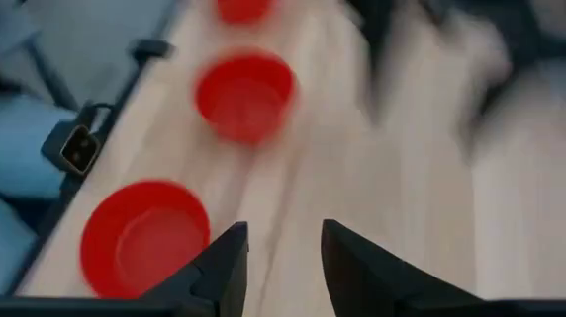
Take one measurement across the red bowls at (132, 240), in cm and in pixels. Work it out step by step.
Actual size: about 11.4 cm
Edge pixels: (84, 275), (194, 196)
Apparent size = sqrt((194 - 84)^2 + (275 - 196)^2) = 135 px
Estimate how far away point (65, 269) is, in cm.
31.7
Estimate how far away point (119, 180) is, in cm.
36.3
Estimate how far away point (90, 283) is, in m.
0.263
